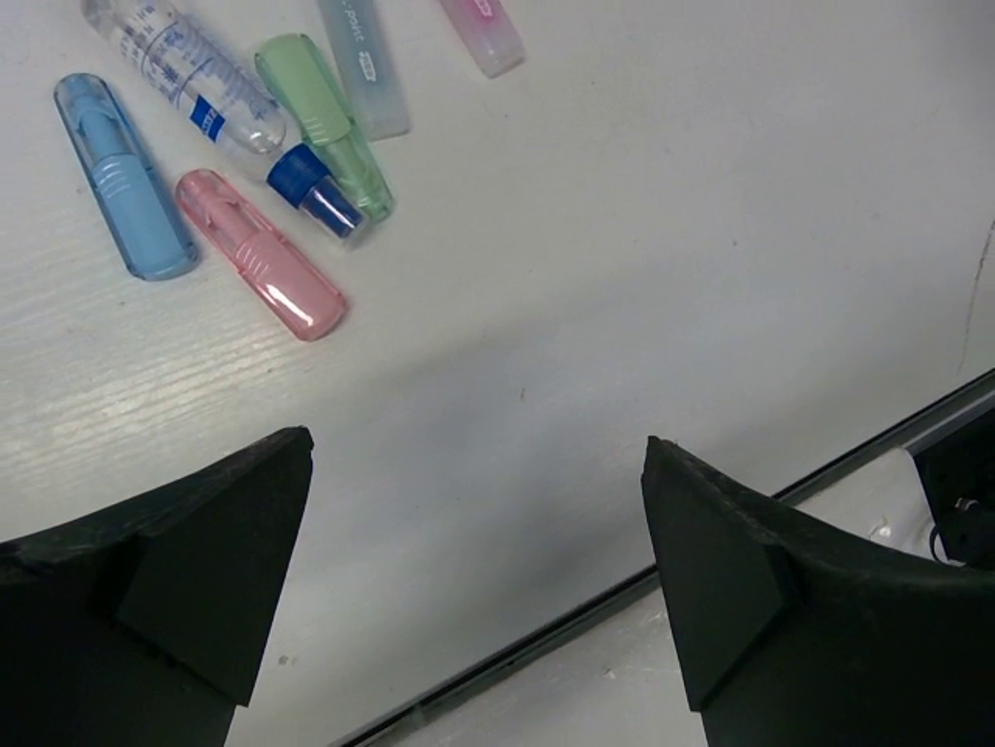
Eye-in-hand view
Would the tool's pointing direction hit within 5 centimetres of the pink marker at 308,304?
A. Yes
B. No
B
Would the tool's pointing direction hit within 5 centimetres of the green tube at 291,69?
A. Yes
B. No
B
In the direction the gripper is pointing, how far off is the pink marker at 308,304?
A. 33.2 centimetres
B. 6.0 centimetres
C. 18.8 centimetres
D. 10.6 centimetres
D
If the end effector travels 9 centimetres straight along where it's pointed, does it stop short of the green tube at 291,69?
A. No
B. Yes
B
